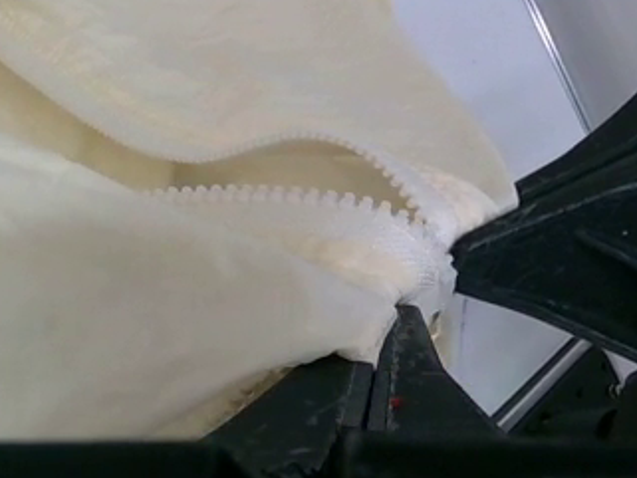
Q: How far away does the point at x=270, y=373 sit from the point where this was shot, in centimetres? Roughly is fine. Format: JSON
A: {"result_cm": 11}
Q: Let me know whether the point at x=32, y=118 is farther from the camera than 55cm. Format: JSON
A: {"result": false}
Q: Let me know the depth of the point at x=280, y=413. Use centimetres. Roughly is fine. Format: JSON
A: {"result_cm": 9}
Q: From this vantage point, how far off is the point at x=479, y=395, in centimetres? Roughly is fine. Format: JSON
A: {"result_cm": 53}
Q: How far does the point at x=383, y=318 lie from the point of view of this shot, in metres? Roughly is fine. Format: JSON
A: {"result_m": 0.13}
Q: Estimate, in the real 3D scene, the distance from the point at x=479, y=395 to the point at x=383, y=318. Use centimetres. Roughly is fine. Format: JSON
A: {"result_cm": 43}
